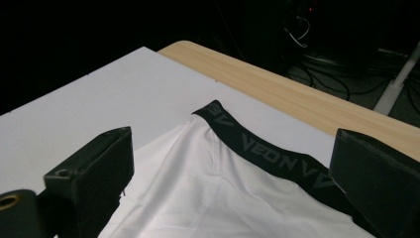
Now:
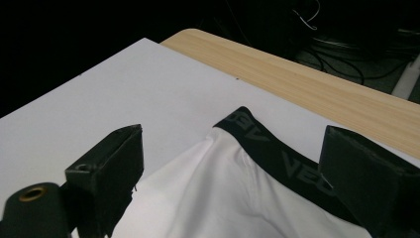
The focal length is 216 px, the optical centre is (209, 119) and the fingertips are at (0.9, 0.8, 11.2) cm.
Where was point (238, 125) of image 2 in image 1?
[210, 113]
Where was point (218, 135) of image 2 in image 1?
[193, 119]
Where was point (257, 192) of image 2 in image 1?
[218, 159]
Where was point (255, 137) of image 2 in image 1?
[222, 122]
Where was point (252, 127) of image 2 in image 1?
[220, 114]
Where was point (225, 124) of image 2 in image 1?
[200, 112]
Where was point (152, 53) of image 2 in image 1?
[149, 59]
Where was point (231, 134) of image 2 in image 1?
[204, 118]
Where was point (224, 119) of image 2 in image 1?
[200, 109]
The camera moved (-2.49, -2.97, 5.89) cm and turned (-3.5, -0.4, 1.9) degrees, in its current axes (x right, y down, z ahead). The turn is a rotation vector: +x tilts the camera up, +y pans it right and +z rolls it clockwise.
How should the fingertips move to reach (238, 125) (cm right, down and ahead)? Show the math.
Match in image 1: (210, 113)
Lens distortion: small
Corrected for the turn = (210, 113) rotated by (3.5, 0.4, -1.9) degrees = (211, 100)
Disparity in x = 211 - 238 = -27 px
Pixels from centre = 211 - 209 = 2 px
Depth = (focal length × move right - pixels from centre × move ahead) / disparity = (216 × (-2.49) - 2 × 5.89) / (-27) = (-537.84 - 11.78) / (-27) = -549.62 / (-27) = 20.4 cm
Right of the camera = (x - centre x) × depth / focal length = (238 - 209) × 20.4 / 216 = 2.7 cm
Down from the camera = (y - centre y) × depth / focal length = (125 - 119) × 20.4 / 216 = 0.6 cm
Offset = (right, down, depth) - fingertips = (2.7, 0.6, 20.4) - (0.9, 0.8, 11.2) = (1.8, -0.2, 9.2) cm
Between the fingers? no
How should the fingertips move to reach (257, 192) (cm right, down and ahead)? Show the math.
Match in image 1: (218, 159)
Lens distortion: small
Corrected for the turn = (218, 159) rotated by (3.5, 0.4, -1.9) degrees = (221, 145)
Disparity in y = 145 - 192 = -47 px
Pixels from centre = 145 - 119 = 26 px
Depth = (focal length × move down - pixels from centre × move ahead) / disparity = (216 × (-2.97) - 26 × 5.89) / (-47) = (-641.52 - 153.14) / (-47) = -794.66 / (-47) = 16.9 cm
Right of the camera = (x - centre x) × depth / focal length = (257 - 209) × 16.9 / 216 = 3.8 cm
Down from the camera = (y - centre y) × depth / focal length = (192 - 119) × 16.9 / 216 = 5.7 cm
Offset = (right, down, depth) - fingertips = (3.8, 5.7, 16.9) - (0.9, 0.8, 11.2) = (2.9, 4.9, 5.7) cm
Between the fingers? no
